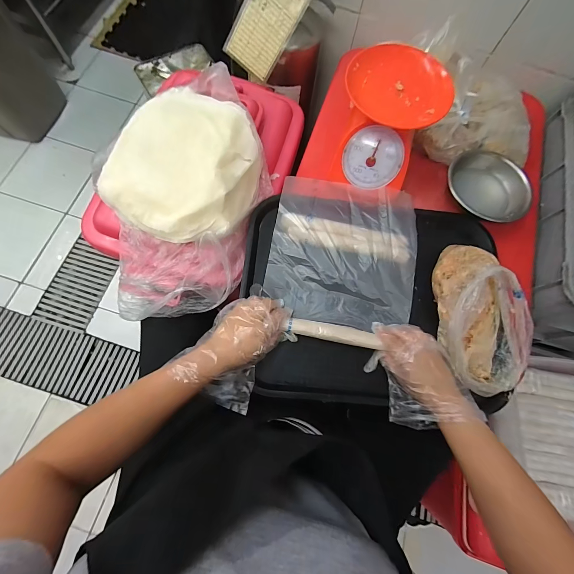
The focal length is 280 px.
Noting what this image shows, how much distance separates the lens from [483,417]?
1.192ft

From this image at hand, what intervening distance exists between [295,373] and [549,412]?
1.778 feet

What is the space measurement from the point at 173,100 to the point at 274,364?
1.575 ft

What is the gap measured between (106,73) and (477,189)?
1.66m

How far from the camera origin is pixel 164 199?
16.90 inches

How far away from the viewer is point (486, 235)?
505 millimetres

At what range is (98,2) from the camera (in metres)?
1.40

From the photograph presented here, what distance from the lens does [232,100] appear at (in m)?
0.50

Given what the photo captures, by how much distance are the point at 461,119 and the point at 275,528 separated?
0.68 m

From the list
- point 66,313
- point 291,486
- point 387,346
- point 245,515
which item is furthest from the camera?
point 66,313

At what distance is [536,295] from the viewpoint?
528 millimetres

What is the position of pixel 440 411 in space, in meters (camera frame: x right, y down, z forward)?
(0.205, 0.166, 0.374)

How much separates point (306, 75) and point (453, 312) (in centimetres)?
62.5

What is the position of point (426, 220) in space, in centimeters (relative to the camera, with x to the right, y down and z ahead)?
(27.3, -13.0, 54.8)

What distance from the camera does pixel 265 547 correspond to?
179 mm

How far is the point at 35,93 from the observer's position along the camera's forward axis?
1.11m

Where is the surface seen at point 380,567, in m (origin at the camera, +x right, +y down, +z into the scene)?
(0.063, 0.188, 0.188)

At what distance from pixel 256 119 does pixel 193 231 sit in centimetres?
26.6

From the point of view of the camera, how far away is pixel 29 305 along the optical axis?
984 millimetres

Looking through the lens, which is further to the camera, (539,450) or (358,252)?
(539,450)

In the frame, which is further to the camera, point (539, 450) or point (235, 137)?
point (539, 450)

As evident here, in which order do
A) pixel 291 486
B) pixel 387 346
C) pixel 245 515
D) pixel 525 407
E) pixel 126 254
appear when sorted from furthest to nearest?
pixel 525 407, pixel 126 254, pixel 387 346, pixel 291 486, pixel 245 515

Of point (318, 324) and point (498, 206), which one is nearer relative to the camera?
point (318, 324)
